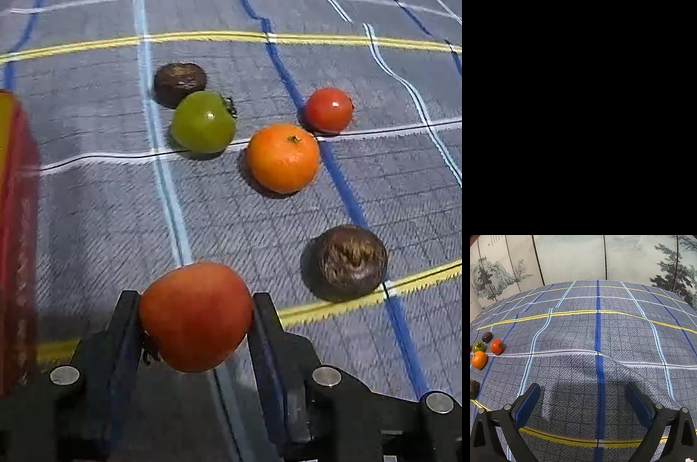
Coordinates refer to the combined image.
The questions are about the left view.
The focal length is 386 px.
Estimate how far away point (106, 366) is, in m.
0.079
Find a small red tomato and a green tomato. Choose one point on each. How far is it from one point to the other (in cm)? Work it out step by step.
Small red tomato: pixel (328, 109), depth ≈ 22.8 cm
Green tomato: pixel (201, 122), depth ≈ 20.9 cm
Difference across the image ≈ 8.2 cm
Depth difference = 22.8 − 20.9 = 1.9 cm
Total distance = √(difference across the image² + depth difference²) = √(8.2² + 1.9²) = 8.4 cm
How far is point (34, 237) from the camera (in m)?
0.191
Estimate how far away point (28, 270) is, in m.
0.174
